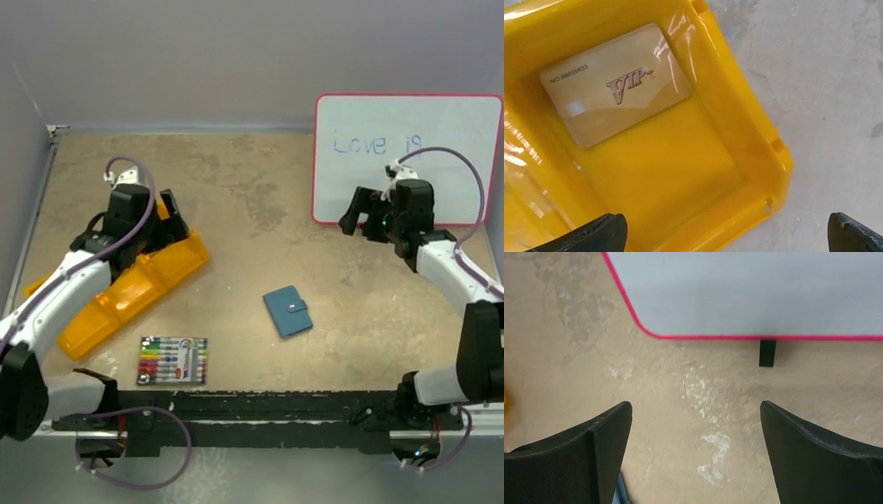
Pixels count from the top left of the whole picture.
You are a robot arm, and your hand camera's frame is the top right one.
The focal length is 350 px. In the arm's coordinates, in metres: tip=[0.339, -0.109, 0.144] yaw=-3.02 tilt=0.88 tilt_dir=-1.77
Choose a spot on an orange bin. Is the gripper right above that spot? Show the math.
Orange bin: at (718, 183)
Where the gripper would land: (674, 193)
Error right in the picture ≈ 0.035 m
Error up in the picture ≈ 0.007 m
Picture right, in the arm's axes = (cos(yaw), sin(yaw)) = (cos(-3.02), sin(-3.02)) = (-0.993, -0.121)
Picture up, in the arm's axes = (-sin(yaw), cos(yaw)) = (0.121, -0.993)
Move = error right × picture right + error up × picture up = 0.035 × (-0.993, -0.121) + 0.007 × (0.121, -0.993) = (-0.034, -0.011) m
Target = tip + move = (0.339, -0.109) + (-0.034, -0.011) = (0.305, -0.120) m
Length of the move = √((-0.034)² + (-0.011)²) = 0.036 m
Lined up (within 0.02 m)? 0.036 ≥ 0.02, so no
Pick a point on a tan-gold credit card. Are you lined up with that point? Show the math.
Tan-gold credit card: at (617, 84)
Where the gripper would land: (674, 193)
Error right in the picture ≈ -0.041 m
Error up in the picture ≈ 0.077 m
Picture right, in the arm's axes = (cos(yaw), sin(yaw)) = (cos(-3.02), sin(-3.02)) = (-0.993, -0.121)
Picture up, in the arm's axes = (-sin(yaw), cos(yaw)) = (0.121, -0.993)
Move = error right × picture right + error up × picture up = -0.041 × (-0.993, -0.121) + 0.077 × (0.121, -0.993) = (0.050, -0.072) m
Target = tip + move = (0.339, -0.109) + (0.050, -0.072) = (0.389, -0.181) m
Length of the move = √(0.050² + (-0.072)²) = 0.088 m
Lined up (within 0.02 m)? 0.088 ≥ 0.02, so no
